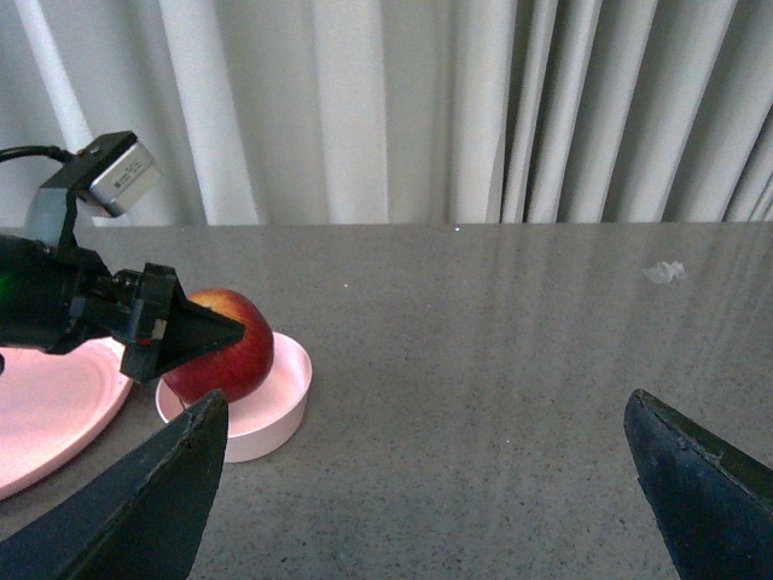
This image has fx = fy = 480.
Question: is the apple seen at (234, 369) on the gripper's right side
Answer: nope

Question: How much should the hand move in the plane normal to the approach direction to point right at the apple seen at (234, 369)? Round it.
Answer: 12 cm left, then 14 cm down

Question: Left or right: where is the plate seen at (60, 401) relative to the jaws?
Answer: left

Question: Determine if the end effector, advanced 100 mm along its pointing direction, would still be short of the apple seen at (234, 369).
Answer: yep

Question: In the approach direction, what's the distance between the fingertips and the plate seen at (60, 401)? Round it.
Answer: 23 cm

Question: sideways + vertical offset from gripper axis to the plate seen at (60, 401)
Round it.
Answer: 29 cm left, then 22 cm down

